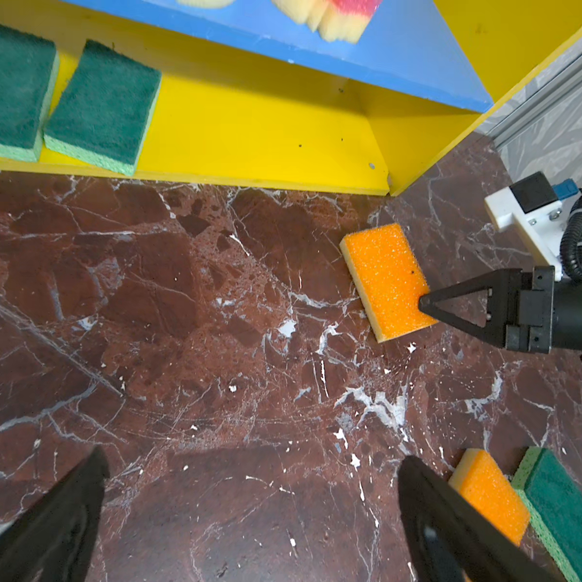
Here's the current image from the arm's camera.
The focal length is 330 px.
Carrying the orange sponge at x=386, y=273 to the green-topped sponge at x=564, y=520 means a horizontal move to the right in the frame.
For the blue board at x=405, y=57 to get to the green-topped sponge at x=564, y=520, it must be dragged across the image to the right.
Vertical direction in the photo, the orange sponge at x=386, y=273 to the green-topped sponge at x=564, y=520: down.
